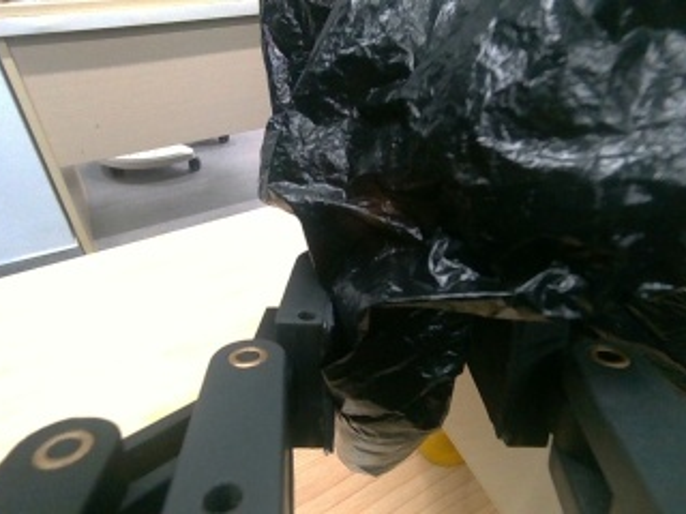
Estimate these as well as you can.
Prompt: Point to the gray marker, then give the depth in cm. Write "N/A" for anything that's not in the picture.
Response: N/A

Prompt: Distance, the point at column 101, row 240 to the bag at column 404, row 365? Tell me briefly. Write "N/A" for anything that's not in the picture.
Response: Estimated: 174.1 centimetres.

